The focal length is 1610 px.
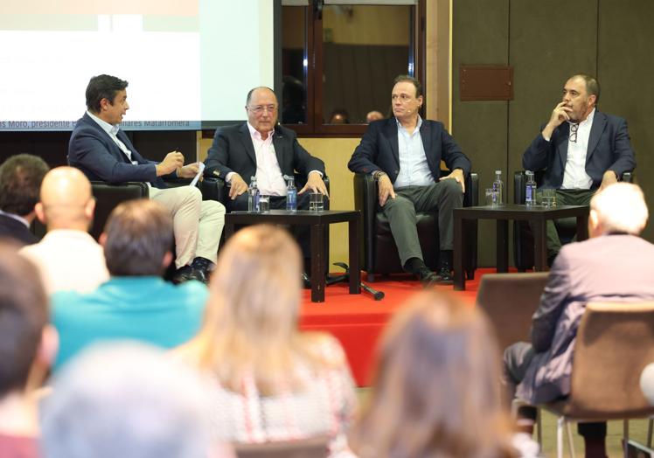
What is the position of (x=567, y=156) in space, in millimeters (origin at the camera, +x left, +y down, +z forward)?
(-1471, -442, 9854)

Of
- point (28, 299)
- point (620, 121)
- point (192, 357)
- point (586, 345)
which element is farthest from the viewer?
point (620, 121)

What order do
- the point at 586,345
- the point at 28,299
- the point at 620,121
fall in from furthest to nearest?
the point at 620,121
the point at 586,345
the point at 28,299

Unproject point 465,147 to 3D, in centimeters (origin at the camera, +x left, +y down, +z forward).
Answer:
(-95, -56, 1097)

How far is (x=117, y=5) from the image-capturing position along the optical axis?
33.6 feet

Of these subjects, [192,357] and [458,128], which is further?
[458,128]

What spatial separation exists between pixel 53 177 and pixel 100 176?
3.44m

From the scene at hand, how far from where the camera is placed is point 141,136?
10.6 meters

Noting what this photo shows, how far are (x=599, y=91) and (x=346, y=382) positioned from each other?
7.60 metres

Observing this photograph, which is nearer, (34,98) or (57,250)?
(57,250)

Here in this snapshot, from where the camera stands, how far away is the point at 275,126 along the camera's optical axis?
995 centimetres

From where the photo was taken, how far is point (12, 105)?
10022mm

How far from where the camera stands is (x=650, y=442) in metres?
5.60

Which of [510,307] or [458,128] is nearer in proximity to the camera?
[510,307]

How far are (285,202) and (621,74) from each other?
2838 mm

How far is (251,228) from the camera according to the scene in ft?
10.4

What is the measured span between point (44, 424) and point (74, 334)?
227 cm

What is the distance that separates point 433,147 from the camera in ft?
32.7

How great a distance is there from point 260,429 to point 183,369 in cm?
144

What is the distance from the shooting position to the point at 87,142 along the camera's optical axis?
8767mm

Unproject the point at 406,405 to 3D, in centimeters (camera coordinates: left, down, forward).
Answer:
(-11, 24, 219)

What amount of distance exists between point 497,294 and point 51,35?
5.68 m

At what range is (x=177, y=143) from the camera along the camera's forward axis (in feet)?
35.1
